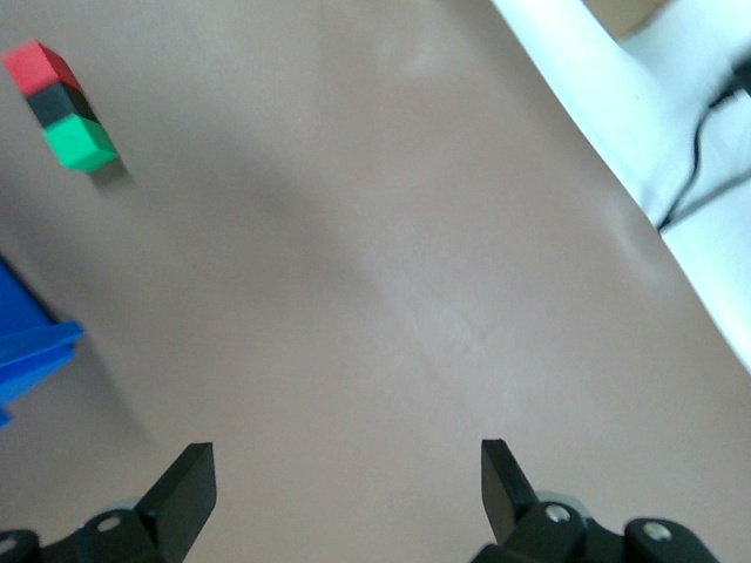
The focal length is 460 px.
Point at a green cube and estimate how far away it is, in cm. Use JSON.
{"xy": [79, 141], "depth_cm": 40.3}
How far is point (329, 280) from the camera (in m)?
0.464
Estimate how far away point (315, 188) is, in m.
0.455
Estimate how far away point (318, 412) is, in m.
0.476
